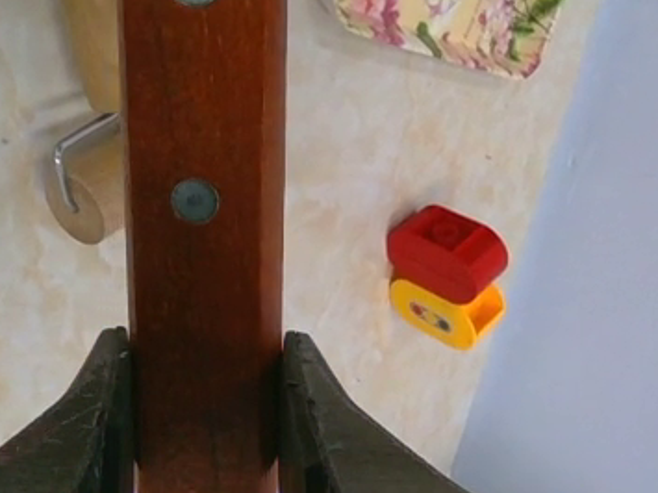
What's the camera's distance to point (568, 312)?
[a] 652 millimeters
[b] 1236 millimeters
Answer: a
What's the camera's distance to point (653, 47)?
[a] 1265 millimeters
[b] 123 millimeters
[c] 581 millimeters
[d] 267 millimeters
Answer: c
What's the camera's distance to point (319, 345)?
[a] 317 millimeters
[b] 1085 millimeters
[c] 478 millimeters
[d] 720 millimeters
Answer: c
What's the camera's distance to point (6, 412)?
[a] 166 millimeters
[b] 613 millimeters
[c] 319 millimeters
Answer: c
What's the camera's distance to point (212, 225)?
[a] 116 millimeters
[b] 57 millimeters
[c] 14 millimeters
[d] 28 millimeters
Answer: a
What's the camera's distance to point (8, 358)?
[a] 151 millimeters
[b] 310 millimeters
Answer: b
